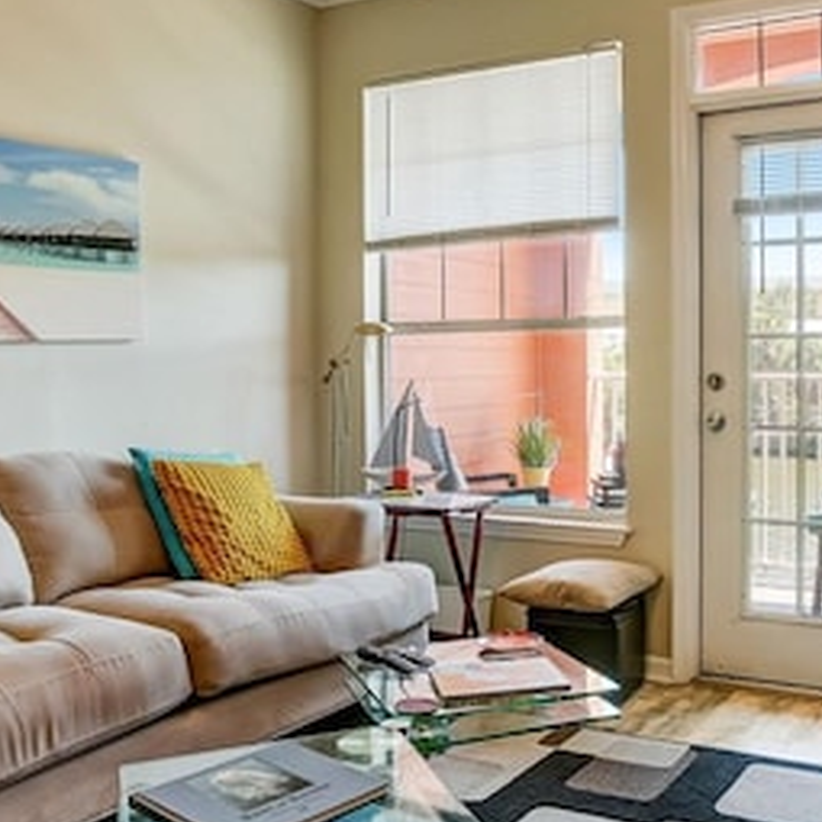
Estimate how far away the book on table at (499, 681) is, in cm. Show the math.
Edge pixels: (432, 686), (562, 672)
Real size ≈ 28.3 cm
Size in pixels = √((562 - 432)² + (686 - 672)²) = 131 px
Focal length ≈ 1060 px
Depth = focal length · real size / size in pixels = 1060 · 28.3 / 131 = 229.0 cm
